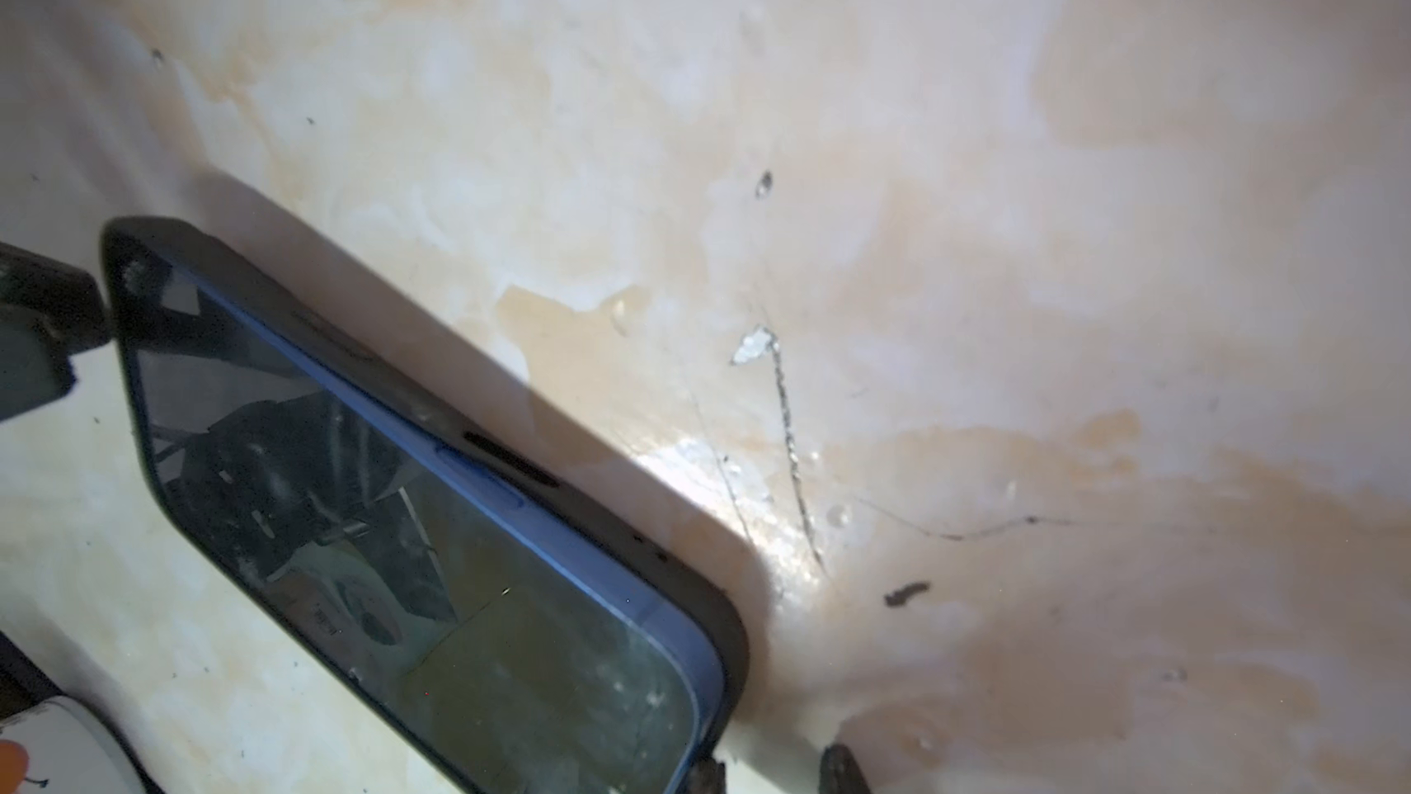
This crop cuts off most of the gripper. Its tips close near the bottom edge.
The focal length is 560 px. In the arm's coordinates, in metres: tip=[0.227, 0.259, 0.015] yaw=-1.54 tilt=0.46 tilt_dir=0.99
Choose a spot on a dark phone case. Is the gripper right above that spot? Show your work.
Dark phone case: at (173, 238)
Going straight down, the gripper lands at: (773, 758)
Gap right in the image ≈ -0.116 m
Gap up in the image ≈ 0.086 m
Image right, in the arm's axes = (cos(yaw), sin(yaw)) = (cos(-1.54), sin(-1.54)) = (0.031, -1.000)
Image up, in the arm's axes = (-sin(yaw), cos(yaw)) = (1.000, 0.031)
Move = gap right × image right + gap up × image up = -0.116 × (0.031, -1.000) + 0.086 × (1.000, 0.031) = (0.082, 0.119) m
Target = tip + move = (0.227, 0.259) + (0.082, 0.119) = (0.309, 0.378) m
Length of the move = √(0.082² + 0.119²) = 0.145 m
Lined up (within 0.02 m)? 0.145 ≥ 0.02, so no
